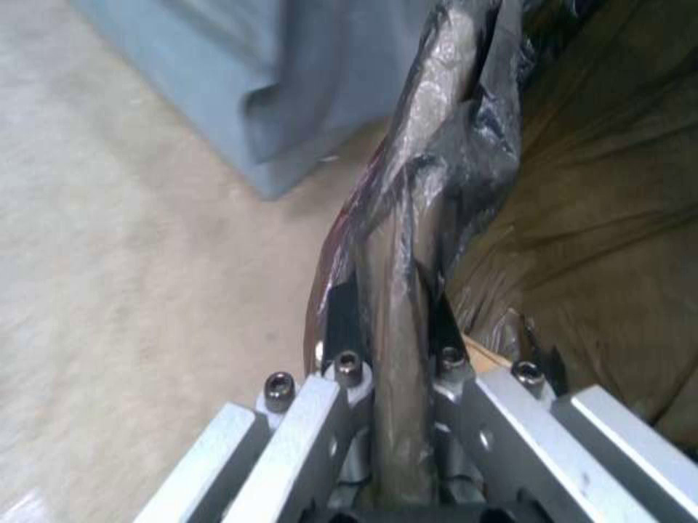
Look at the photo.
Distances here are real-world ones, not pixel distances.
Query: How far from the spot at pixel (260, 155) is the spot at pixel (36, 319)? Spell it out.
Result: Twenty-six centimetres
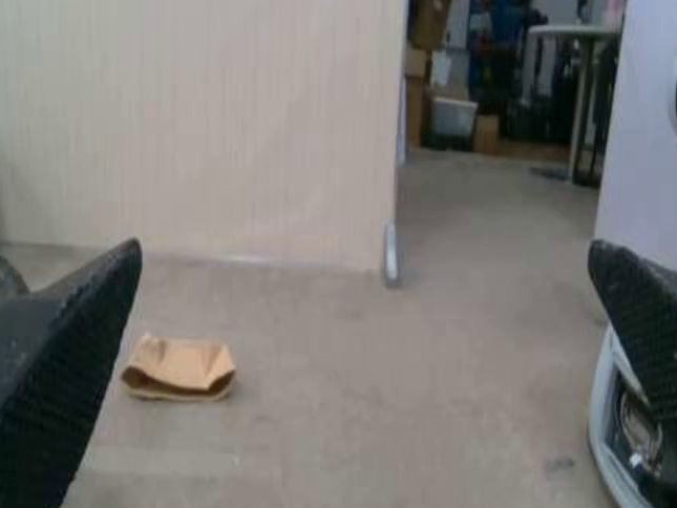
Query: How far from the spot at pixel (236, 488) is the spot at pixel (352, 113)? Spell it out.
Result: Ninety-nine centimetres
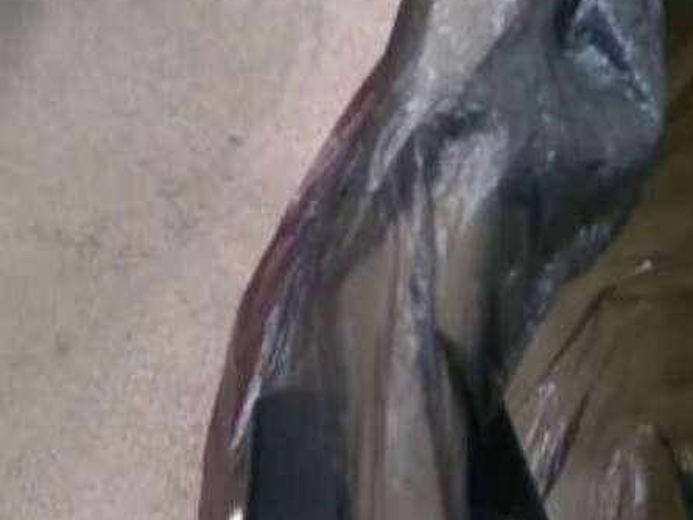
Query: How far from the spot at pixel (14, 447) is the spot at pixel (153, 338)? Spell it out.
Result: Nine centimetres
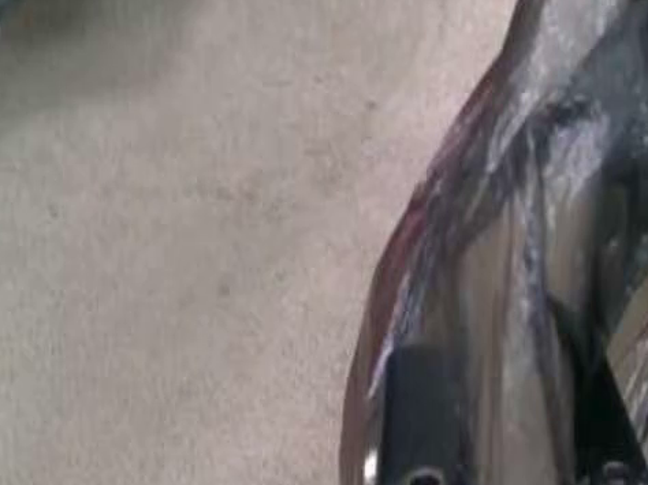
Query: How far from the spot at pixel (105, 6) is the spot at pixel (300, 426)? Spell it out.
Result: Twenty-eight centimetres
